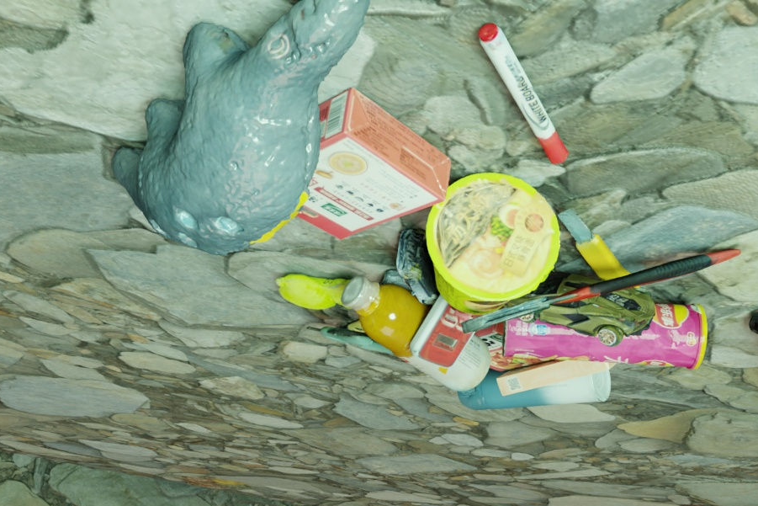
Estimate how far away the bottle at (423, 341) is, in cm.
84.1
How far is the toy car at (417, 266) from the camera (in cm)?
78.4
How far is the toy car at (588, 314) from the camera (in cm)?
77.9
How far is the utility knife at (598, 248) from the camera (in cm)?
75.5
